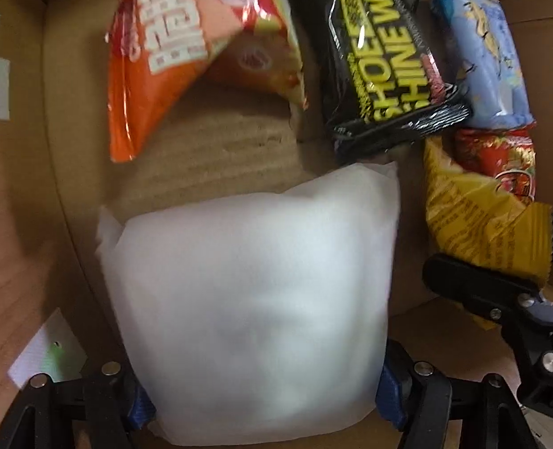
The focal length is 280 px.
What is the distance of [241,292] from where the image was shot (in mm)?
64

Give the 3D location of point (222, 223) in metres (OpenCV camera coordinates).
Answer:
(-0.013, 0.000, 0.065)

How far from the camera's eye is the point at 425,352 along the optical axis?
0.380 ft

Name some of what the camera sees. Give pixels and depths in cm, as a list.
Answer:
- white padded pouch (255, 307): 6.4 cm

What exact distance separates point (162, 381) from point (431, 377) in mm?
84

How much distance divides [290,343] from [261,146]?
0.214 feet

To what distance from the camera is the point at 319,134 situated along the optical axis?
0.308ft

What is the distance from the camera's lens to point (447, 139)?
0.352 feet

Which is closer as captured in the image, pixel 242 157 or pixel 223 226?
pixel 223 226

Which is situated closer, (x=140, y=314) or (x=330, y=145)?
(x=140, y=314)

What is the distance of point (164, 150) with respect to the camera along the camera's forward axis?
3.38 inches

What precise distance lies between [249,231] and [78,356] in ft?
0.318

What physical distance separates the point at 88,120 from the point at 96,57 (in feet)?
0.085

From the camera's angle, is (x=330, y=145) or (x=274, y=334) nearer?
(x=274, y=334)

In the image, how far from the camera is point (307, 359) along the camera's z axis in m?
0.068

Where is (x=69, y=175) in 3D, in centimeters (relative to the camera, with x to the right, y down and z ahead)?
(-7.9, -2.0, 8.0)

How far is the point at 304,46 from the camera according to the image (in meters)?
0.080

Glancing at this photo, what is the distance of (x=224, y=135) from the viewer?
89 millimetres
